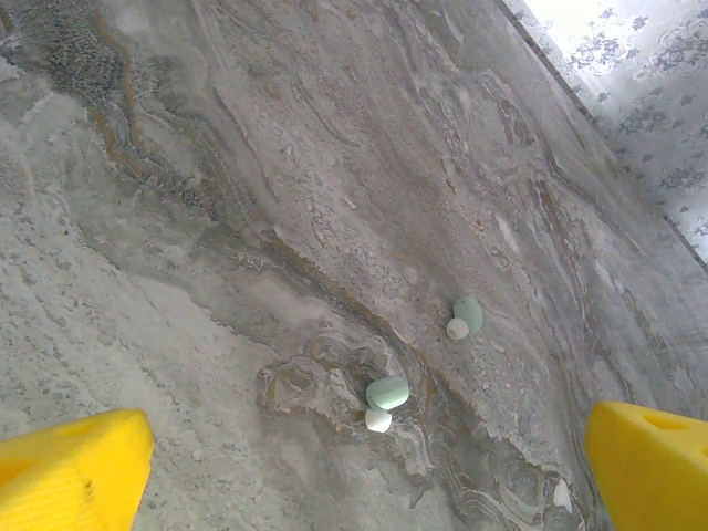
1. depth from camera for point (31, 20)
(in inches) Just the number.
6.2
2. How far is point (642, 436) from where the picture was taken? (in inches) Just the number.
2.9
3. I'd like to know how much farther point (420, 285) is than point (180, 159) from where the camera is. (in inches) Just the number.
2.7
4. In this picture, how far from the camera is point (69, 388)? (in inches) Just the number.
5.3
